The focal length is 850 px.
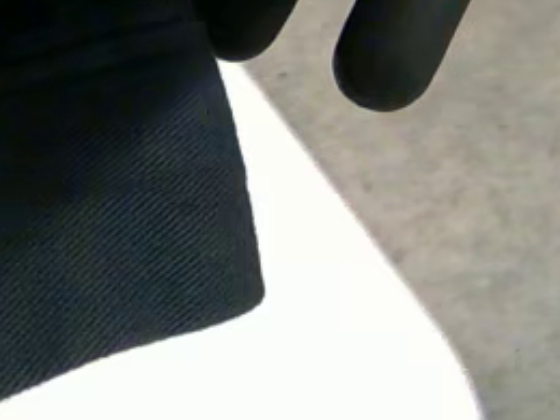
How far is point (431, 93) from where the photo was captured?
57.2cm

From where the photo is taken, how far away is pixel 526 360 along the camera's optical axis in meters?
0.636

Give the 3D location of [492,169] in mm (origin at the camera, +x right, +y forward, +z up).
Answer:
(135, 585, 29)

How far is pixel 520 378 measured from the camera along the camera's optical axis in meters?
0.642

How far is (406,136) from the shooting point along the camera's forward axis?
0.586 m

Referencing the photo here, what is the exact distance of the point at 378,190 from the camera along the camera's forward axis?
604mm

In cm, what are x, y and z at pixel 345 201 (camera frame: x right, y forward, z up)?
(4.3, 61.0, 0.8)

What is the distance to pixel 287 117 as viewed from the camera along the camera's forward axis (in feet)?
1.946

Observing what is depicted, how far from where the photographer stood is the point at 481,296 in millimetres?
623

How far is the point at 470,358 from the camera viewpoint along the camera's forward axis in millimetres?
642

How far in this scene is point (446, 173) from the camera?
592 mm
